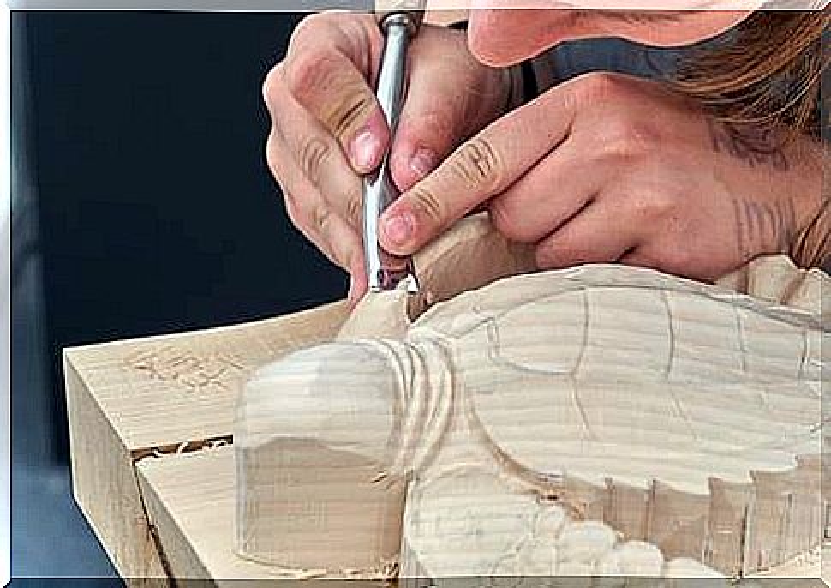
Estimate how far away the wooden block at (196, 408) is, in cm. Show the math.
Edges: (346, 303), (122, 576)
Physical span ≈ 13.0 cm
Apparent span = √((346 - 122)² + (576 - 303)²) = 353 px
Focal length ≈ 3150 px
Depth = focal length × physical span / apparent span = 3150 × 13.0 / 353 = 116.0 cm
